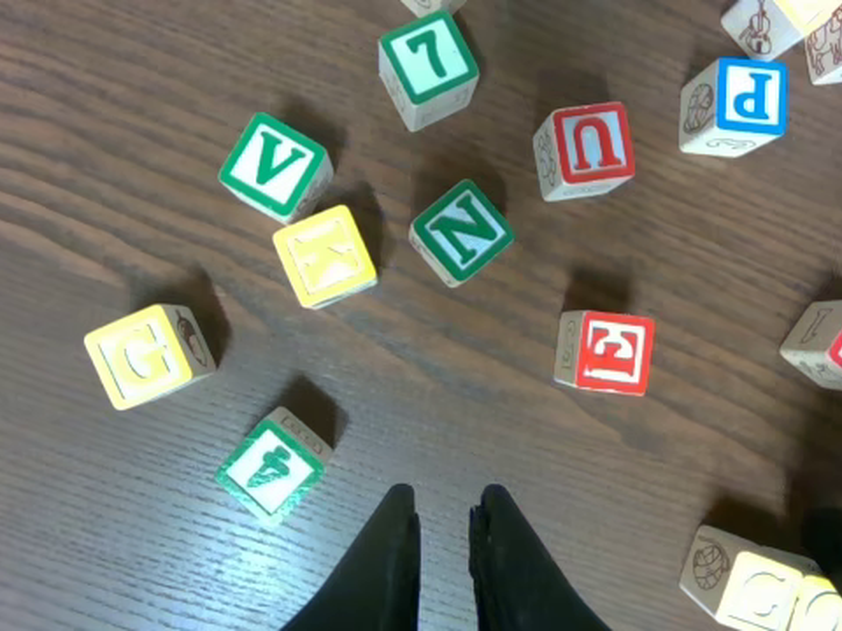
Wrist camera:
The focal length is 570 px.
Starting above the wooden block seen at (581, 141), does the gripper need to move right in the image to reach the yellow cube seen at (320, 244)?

no

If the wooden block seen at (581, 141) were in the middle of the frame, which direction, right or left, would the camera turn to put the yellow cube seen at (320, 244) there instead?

left

